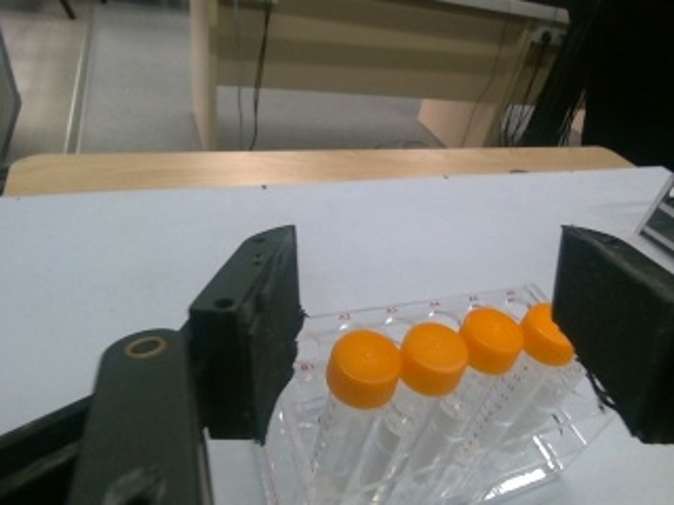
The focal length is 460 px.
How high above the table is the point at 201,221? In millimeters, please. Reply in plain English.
It's 0 millimetres up.
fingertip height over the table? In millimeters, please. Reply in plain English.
I'd estimate 159 millimetres.
